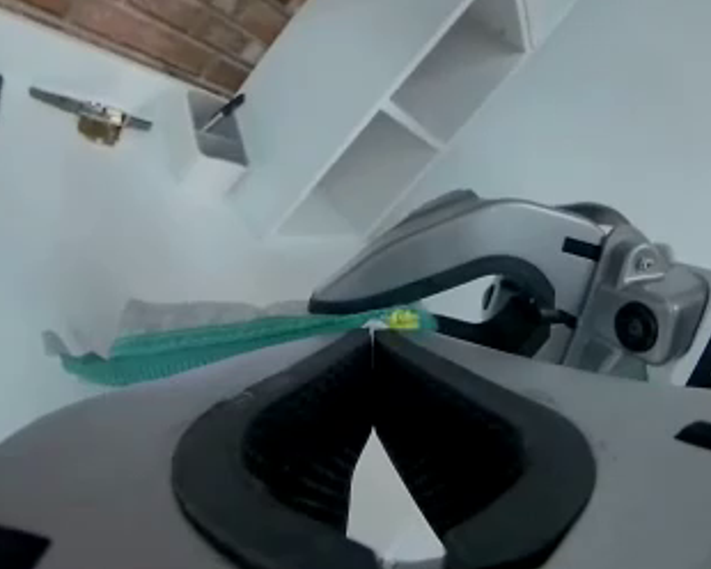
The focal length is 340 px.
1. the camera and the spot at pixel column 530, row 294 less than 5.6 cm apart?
no
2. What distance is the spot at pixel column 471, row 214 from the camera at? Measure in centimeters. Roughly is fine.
12 cm
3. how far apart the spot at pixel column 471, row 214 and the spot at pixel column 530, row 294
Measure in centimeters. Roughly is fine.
4 cm
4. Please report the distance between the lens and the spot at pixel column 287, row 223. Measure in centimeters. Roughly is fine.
53 cm
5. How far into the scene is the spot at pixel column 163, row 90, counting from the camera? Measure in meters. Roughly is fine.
0.40 m
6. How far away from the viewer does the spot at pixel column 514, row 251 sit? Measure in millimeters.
124 mm
